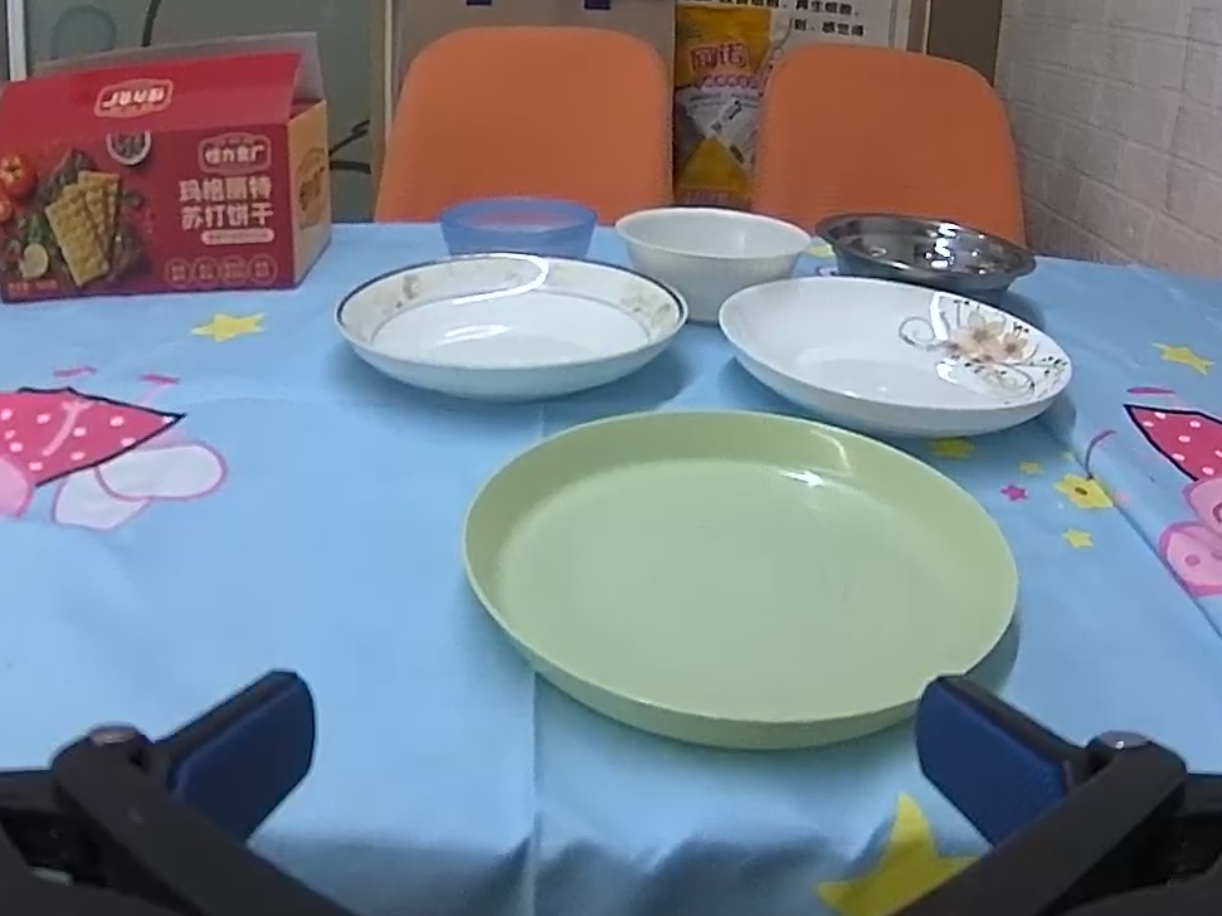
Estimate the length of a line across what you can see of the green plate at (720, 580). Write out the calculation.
Real span ≈ 17.0 cm
Edge pixels: (466, 559), (1014, 601)
Span in the image = √((1014 - 466)² + (601 - 559)²) = 550 px
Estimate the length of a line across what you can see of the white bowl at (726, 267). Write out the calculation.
Real span ≈ 8.9 cm
Edge pixels: (633, 265), (797, 265)
Span in the image = 797 - 633 = 164 px
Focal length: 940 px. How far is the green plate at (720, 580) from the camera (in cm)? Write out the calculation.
Depth = focal length × real span / span in the image = 940 × 17.0 / 550 = 29.1 cm
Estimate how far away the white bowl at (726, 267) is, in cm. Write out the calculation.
Depth = focal length × real span / span in the image = 940 × 8.9 / 164 = 51.0 cm
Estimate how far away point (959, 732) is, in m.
0.123
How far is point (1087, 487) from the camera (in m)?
0.372
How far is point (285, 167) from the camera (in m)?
0.521
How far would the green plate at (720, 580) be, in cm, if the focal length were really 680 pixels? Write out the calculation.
Depth = focal length × real span / span in the image = 680 × 17.0 / 550 = 21.0 cm
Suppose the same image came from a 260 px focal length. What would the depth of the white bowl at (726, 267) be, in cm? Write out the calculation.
Depth = focal length × real span / span in the image = 260 × 8.9 / 164 = 14.1 cm
